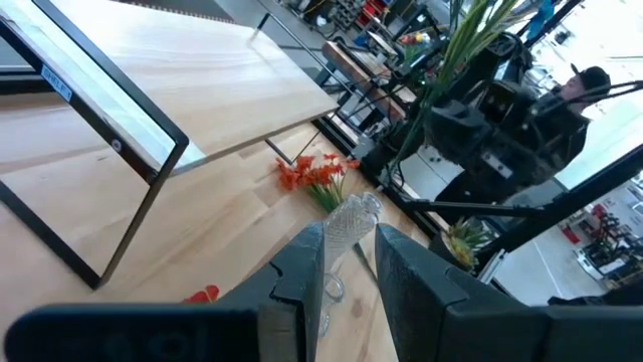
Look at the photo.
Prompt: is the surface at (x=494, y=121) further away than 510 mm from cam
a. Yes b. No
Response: b

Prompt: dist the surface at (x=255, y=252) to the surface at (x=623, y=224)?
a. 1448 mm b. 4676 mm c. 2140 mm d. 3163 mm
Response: b

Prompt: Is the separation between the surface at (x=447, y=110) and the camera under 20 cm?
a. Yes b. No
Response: b

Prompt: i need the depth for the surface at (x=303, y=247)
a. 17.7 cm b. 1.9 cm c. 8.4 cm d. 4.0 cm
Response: c

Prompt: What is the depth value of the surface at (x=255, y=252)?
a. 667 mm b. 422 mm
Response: b

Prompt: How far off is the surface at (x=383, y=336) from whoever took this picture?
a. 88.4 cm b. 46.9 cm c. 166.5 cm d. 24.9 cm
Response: b

